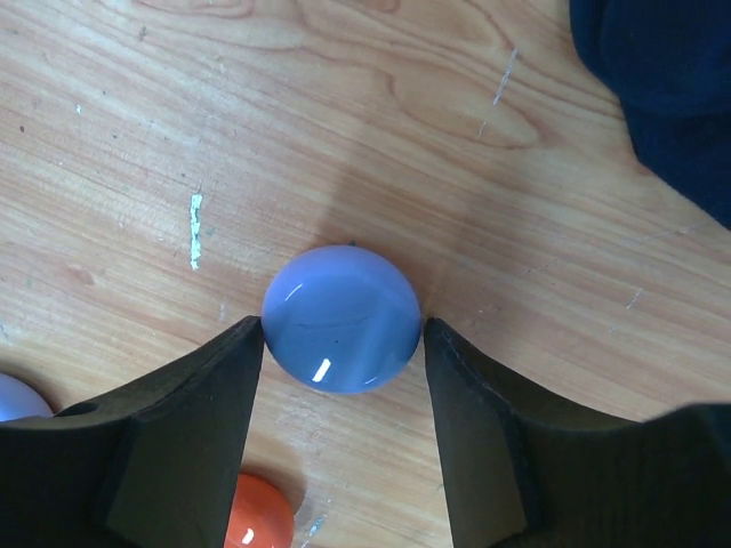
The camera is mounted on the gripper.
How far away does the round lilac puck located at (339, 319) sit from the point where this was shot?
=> About 127 millimeters.
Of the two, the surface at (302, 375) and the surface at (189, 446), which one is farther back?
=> The surface at (302, 375), by depth.
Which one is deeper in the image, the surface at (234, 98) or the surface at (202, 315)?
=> The surface at (202, 315) is more distant.
